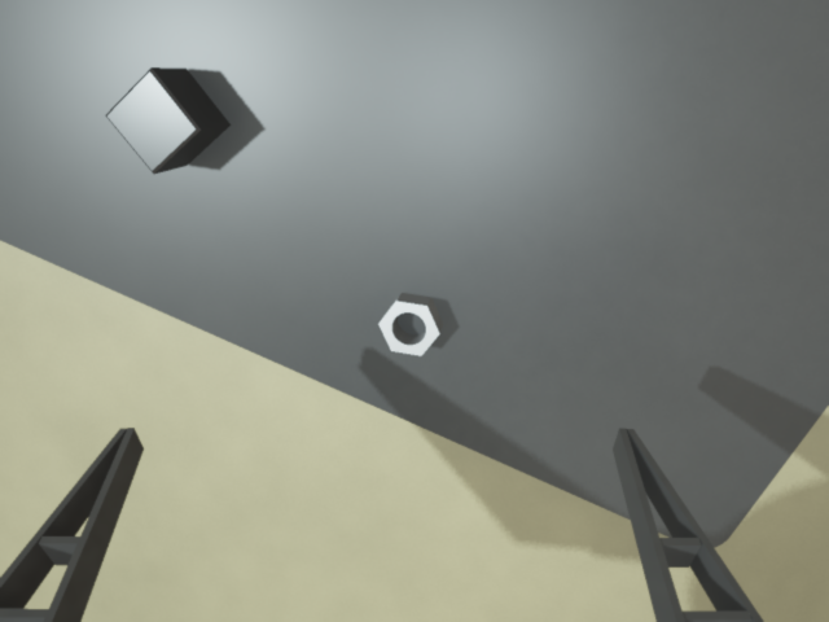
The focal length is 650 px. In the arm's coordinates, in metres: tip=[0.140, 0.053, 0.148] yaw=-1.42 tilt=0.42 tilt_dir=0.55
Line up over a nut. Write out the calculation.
Nut: at (403, 337)
Going straight down, the gripper lands at: (415, 353)
Error right in the image ≈ -0.004 m
Error up in the image ≈ 0.004 m
Image right, in the arm's axes = (cos(yaw), sin(yaw)) = (cos(-1.42), sin(-1.42)) = (0.150, -0.989)
Image up, in the arm's axes = (-sin(yaw), cos(yaw)) = (0.989, 0.150)
Move = error right * image right + error up * image up = -0.004 * (0.150, -0.989) + 0.004 * (0.989, 0.150) = (0.003, 0.005) m
New position = tip + move = (0.140, 0.053) + (0.003, 0.005) = (0.143, 0.058) m
Length of the move = sqrt(0.003^2 + 0.005^2) = 0.006 m
Lined up already (within 0.02 m)? 0.006 < 0.02, so yes
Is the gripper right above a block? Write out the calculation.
Block: at (167, 118)
Going straight down, the gripper lands at: (415, 353)
Error right in the image ≈ -0.064 m
Error up in the image ≈ 0.068 m
Image right, in the arm's axes = (cos(yaw), sin(yaw)) = (cos(-1.42), sin(-1.42)) = (0.150, -0.989)
Image up, in the arm's axes = (-sin(yaw), cos(yaw)) = (0.989, 0.150)
Move = error right * image right + error up * image up = -0.064 * (0.150, -0.989) + 0.068 * (0.989, 0.150) = (0.058, 0.073) m
New position = tip + move = (0.140, 0.053) + (0.058, 0.073) = (0.198, 0.126) m
Length of the move = sqrt(0.058^2 + 0.073^2) = 0.093 m
Lined up (within 0.02 m)? 0.093 >= 0.02, so no
